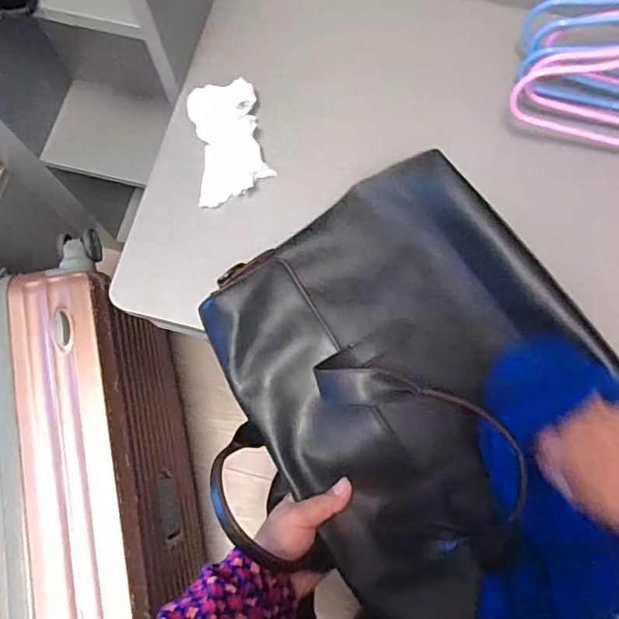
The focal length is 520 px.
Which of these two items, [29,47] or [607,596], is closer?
[607,596]

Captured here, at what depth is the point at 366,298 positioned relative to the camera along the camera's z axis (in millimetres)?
516

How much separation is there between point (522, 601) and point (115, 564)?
1.850 feet

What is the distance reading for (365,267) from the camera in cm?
51.6

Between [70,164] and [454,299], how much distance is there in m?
0.802

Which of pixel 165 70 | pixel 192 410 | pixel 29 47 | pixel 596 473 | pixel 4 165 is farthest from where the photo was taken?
pixel 192 410

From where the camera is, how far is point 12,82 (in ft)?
2.765

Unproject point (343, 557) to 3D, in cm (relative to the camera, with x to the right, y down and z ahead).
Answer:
(3.0, 21.9, 46.4)

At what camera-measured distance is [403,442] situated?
0.474m

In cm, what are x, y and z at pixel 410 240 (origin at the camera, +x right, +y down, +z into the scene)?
(9.9, -6.7, 51.0)

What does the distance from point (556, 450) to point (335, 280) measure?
0.241 m

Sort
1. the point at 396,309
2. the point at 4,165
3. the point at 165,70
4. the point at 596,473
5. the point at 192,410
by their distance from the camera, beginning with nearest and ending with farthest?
the point at 596,473 → the point at 396,309 → the point at 165,70 → the point at 4,165 → the point at 192,410

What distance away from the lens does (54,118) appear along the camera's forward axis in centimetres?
94.2

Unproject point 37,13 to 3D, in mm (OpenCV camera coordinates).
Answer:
(-275, -300, 531)

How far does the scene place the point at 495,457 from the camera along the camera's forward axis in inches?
17.95

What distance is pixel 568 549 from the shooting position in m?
0.436

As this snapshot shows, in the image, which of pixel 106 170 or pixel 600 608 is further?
pixel 106 170

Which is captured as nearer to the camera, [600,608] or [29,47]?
[600,608]

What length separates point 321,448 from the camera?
487mm

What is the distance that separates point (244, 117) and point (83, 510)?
58.9 cm

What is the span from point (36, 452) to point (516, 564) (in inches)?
26.36

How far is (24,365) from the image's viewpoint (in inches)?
31.64
